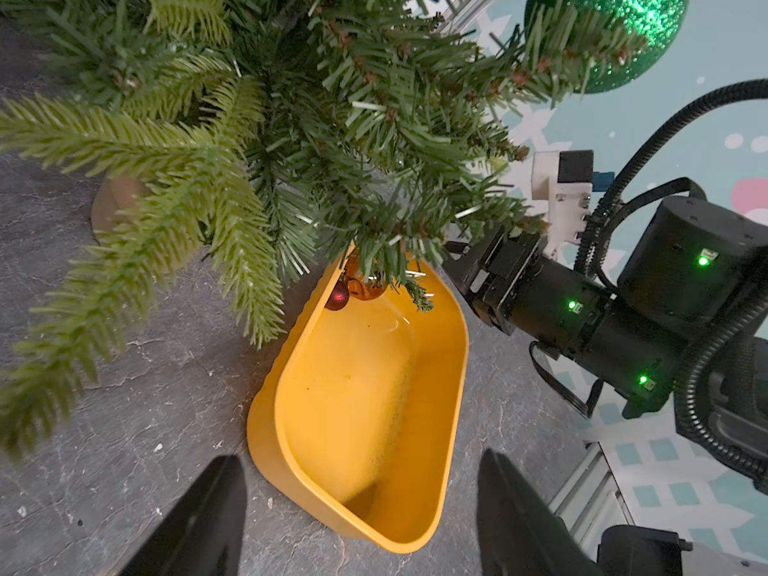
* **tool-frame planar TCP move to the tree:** Left by 0.02 m and up by 0.07 m.
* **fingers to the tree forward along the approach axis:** 0.12 m.
